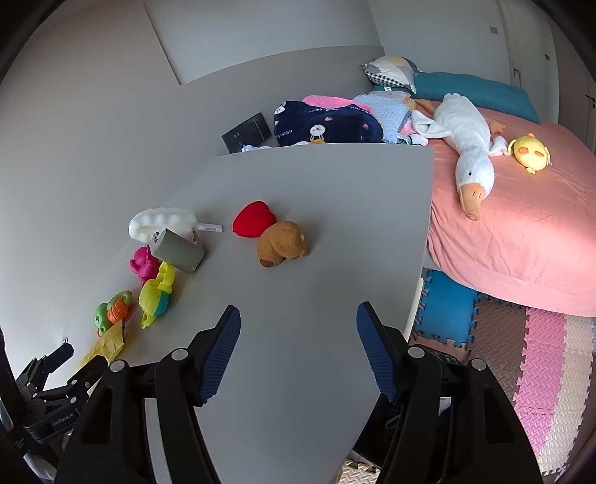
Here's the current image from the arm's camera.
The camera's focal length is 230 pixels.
Tell me the distance between the camera and the white goose plush at [466, 149]. [centimetres]
Answer: I'd say 56.8 cm.
Now find how far point [396, 190] is from the white goose plush at [466, 149]. [centimetres]
Answer: Close to 63.9 cm.
Tell me how far it is between point [461, 193] and point [387, 158]. [centimetres]
Answer: About 43.8 cm.
Relative to the camera, is point [396, 190] nearer than point [104, 255]? Answer yes or no.
Answer: Yes
